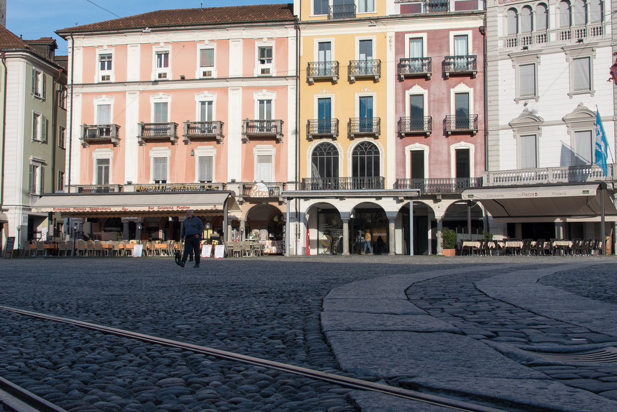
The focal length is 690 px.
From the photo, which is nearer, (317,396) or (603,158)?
(317,396)

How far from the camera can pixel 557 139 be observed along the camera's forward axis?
106 ft

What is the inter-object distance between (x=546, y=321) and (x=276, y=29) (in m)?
31.8

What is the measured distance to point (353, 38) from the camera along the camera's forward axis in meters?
35.7

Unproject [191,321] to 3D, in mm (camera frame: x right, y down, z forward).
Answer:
(-1138, 1113, 6720)

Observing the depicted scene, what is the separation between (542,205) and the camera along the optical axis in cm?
3143

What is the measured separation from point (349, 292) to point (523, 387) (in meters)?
5.86

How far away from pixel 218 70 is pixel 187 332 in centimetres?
3190

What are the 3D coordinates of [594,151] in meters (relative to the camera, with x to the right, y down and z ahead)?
(12.78, -2.45, 31.38)

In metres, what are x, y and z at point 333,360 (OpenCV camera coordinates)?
(0.16, 1.01, 4.58)

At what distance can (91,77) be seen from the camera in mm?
37790

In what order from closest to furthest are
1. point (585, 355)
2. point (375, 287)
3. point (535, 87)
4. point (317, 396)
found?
1. point (317, 396)
2. point (585, 355)
3. point (375, 287)
4. point (535, 87)

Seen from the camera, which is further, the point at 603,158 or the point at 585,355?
the point at 603,158

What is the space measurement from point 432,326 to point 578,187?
83.9 feet

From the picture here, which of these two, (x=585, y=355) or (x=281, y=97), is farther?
(x=281, y=97)

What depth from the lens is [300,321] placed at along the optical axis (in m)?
6.70

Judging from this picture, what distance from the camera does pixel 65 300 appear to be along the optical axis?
29.4 ft

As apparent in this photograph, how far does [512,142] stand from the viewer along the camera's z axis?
109 ft

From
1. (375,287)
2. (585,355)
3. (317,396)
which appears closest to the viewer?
(317,396)

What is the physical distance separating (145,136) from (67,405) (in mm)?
34180

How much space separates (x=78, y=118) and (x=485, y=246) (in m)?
22.5

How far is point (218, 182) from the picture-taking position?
36.0m

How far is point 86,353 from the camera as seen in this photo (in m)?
4.85
